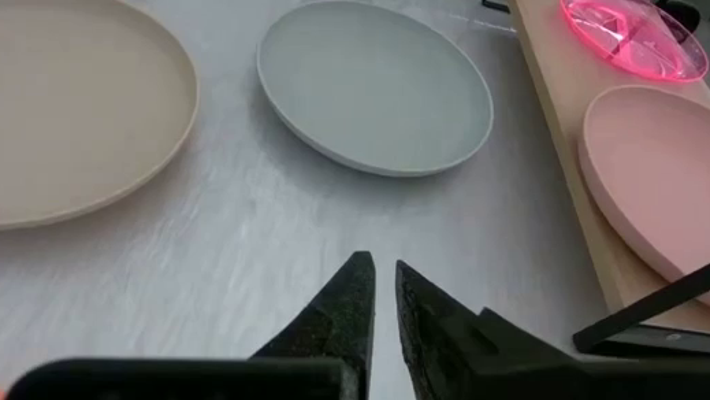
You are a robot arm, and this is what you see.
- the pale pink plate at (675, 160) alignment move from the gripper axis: 25 cm right / 4 cm down.
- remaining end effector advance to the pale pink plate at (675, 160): 23 cm.
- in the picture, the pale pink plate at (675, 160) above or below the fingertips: Above.
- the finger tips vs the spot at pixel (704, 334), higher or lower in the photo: Higher.
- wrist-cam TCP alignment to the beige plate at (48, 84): 20 cm left / 2 cm up.
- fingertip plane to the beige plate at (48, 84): 20 cm.
